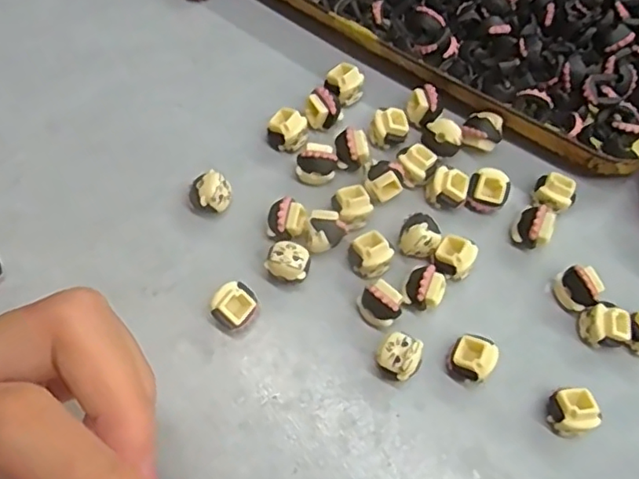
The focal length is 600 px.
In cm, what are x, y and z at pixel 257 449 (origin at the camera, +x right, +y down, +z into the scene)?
(-2.2, 7.3, 20.6)

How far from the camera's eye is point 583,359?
0.22 metres

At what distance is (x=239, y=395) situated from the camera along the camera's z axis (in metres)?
0.21

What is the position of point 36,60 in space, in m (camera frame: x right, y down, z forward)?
(-0.126, -0.080, 0.267)

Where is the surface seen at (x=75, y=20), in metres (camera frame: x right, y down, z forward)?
(-0.113, -0.101, 0.276)

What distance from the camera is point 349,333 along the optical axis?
0.23m

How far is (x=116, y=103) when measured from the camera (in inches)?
10.19

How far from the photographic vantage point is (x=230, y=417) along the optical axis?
209 mm

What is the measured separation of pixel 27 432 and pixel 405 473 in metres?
0.13

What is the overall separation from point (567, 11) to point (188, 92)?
0.17m

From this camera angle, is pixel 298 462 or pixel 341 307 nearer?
pixel 298 462

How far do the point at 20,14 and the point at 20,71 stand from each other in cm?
3.2

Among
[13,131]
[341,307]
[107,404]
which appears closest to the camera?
[107,404]

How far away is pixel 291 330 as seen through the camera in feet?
0.73

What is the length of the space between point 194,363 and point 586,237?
0.16m

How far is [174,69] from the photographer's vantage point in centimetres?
26.8

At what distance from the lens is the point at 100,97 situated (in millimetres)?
259

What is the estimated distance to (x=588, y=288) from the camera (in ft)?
0.72

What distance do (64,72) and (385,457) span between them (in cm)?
20.8

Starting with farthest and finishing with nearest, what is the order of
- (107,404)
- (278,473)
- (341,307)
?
(341,307)
(278,473)
(107,404)

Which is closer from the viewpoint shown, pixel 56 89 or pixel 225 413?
pixel 225 413

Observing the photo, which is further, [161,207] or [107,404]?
[161,207]
